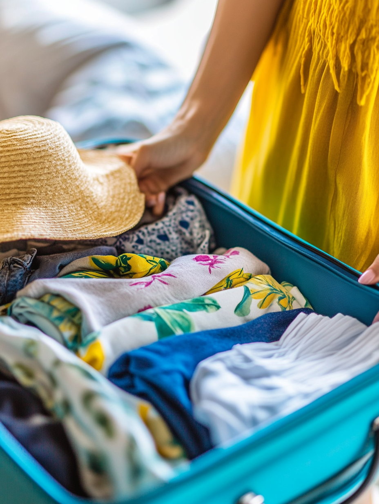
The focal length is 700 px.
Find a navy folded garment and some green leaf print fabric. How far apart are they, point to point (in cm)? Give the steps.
Navy folded garment: at (179, 366), depth ≈ 76.8 cm
Green leaf print fabric: at (190, 319), depth ≈ 83.9 cm
Gap in the image plane ≈ 4.6 cm
Depth gap = 83.9 - 76.8 = 7.1 cm
Total distance = sqrt(gap in the image plane^2 + depth gap^2) = sqrt(4.6^2 + 7.1^2) = 8.5 cm
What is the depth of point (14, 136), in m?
0.933
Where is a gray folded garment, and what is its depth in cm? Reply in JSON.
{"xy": [63, 260], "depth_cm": 92.2}
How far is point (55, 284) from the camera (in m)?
0.835
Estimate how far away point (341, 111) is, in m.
0.965
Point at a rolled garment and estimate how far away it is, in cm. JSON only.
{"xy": [147, 289], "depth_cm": 86.7}
